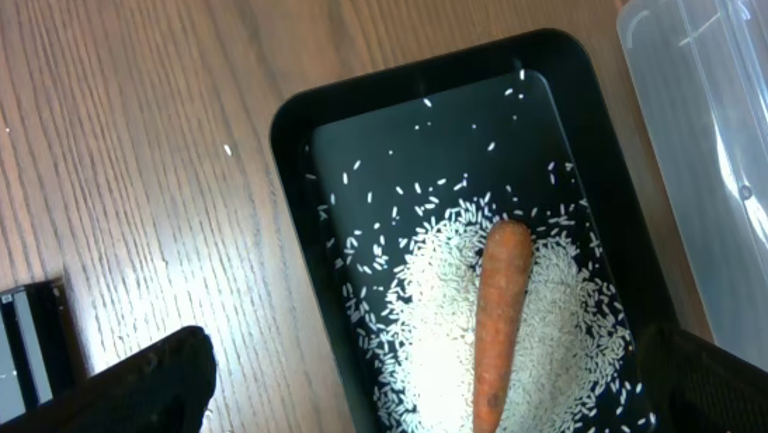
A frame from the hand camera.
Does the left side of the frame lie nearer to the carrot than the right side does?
no

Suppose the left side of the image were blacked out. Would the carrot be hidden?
no

